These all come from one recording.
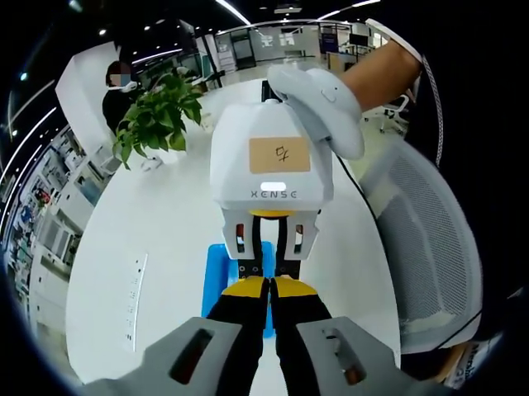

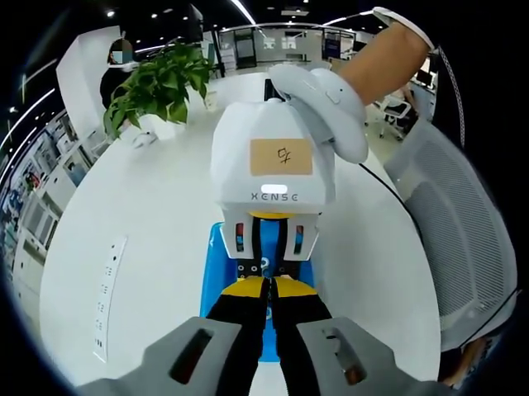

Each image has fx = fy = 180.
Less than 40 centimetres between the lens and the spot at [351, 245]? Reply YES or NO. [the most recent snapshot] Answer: YES
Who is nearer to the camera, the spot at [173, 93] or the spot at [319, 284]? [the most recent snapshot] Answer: The spot at [319, 284]
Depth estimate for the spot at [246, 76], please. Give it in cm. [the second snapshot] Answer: 121.7 centimetres
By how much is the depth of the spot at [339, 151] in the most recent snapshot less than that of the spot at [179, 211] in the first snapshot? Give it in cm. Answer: 37.5 centimetres
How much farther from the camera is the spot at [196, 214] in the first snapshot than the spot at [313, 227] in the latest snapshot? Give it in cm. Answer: 29.2 centimetres
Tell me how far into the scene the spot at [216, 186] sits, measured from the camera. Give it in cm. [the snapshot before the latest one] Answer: 7.5 centimetres
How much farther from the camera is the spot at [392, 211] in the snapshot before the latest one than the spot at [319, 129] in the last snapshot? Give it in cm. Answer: 26.3 centimetres
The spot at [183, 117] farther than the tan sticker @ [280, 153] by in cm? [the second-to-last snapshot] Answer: 95.1 centimetres
